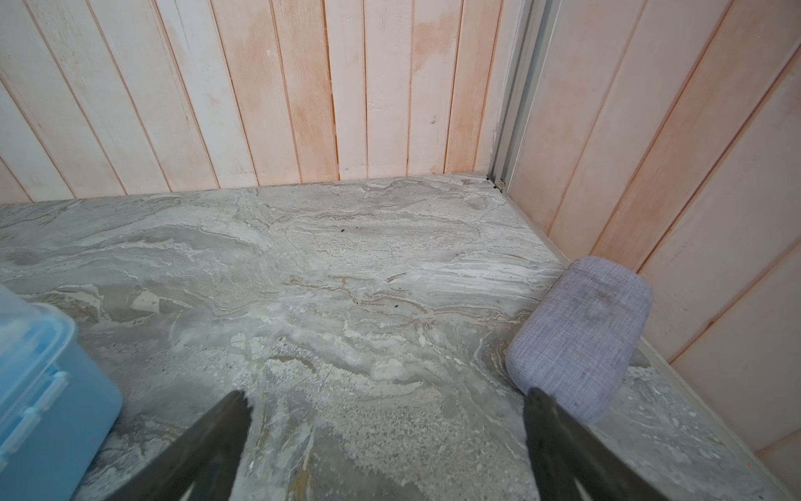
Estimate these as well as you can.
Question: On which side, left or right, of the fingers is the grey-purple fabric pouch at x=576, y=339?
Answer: Going by the photo, right.

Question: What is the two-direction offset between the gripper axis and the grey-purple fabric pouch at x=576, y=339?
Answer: The gripper should go 13.4 cm right and 4.9 cm down.

